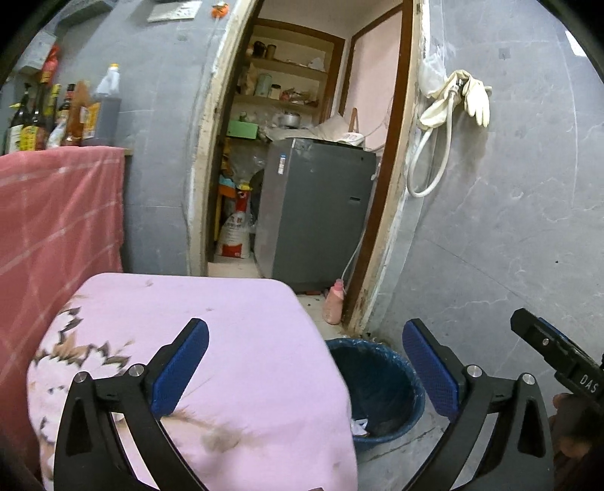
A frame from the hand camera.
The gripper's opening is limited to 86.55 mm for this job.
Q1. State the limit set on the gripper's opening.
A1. 86.55 mm

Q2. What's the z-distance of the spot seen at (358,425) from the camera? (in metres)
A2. 0.47

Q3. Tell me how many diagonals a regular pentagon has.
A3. A regular pentagon has five diagonals.

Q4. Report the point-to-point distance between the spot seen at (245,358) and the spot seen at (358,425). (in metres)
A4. 0.43

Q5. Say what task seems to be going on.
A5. Unclear; the gripper is open and holding nothing

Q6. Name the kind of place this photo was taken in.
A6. A home interior, probably a kitchen

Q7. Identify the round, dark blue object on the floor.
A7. It is an open bin or bucket that looks lined with a plastic bag.

